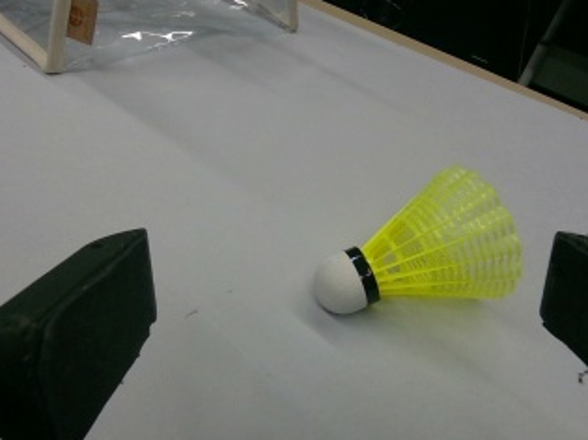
**I want the depth gap: how far behind the spot at [211, 422] is the spot at [383, 161]? (in meters)**
The gap is 0.130m.

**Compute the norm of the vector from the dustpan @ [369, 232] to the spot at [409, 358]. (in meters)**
I'd need a view that shows the dustpan, and this one doesn't.

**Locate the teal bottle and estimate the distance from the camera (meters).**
I can't find the teal bottle in this picture.

**Where along the depth axis is the spot at [378, 316], counting from the camera? (in meters)**
About 0.185m.

**Point to a shuttlecock.**
[426, 250]

